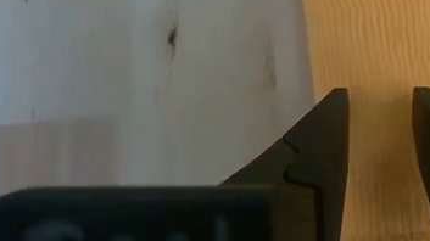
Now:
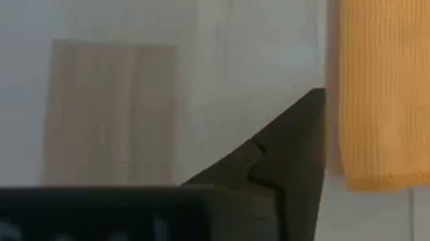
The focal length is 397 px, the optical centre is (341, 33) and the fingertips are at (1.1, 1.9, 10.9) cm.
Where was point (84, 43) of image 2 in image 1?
[20, 124]
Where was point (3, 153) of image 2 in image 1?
out of view
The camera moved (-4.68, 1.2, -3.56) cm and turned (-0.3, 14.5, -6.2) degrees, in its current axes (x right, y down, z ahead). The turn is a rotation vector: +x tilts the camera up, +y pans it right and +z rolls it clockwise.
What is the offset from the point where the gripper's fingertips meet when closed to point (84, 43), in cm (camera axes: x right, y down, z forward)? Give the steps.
Same point in image 1: (20, 124)
Lens distortion: small
Without the rotation = (20, 124) rotated by (0.3, -14.5, 6.2) degrees = (-206, 97)
Shift in x = -206 - 84 = -290 px
Pixels from centre = -206 - 341 = -547 px
Depth = (focal length · move right - pixels from centre · move ahead) / shift = (397 · (-4.68) - (-547) · (-3.56)) / (-290) = (-1857.96 - 1947.32) / (-290) = -3805.28 / (-290) = 13.1 cm
Right of the camera = (x - centre x) · depth / focal length = (84 - 341) · 13.1 / 397 = -8.5 cm
Down from the camera = (y - centre y) · depth / focal length = (43 - 33) · 13.1 / 397 = 0.3 cm
Offset = (right, down, depth) - fingertips = (-8.5, 0.3, 13.1) - (1.1, 1.9, 10.9) = (-9.6, -1.6, 2.2) cm
Between the fingers? no
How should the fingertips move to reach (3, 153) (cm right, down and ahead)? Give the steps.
Same point in image 1: out of view, so can't triangulate
Depth ≈ 11.9 cm
Right of the camera ≈ -10.3 cm
Down from the camera ≈ 3.7 cm
Offset = (right, down, depth) - fingertips = (-10.3, 3.7, 11.9) - (1.1, 1.9, 10.9) = (-11.4, 1.8, 1.0) cm
Between the fingers? no
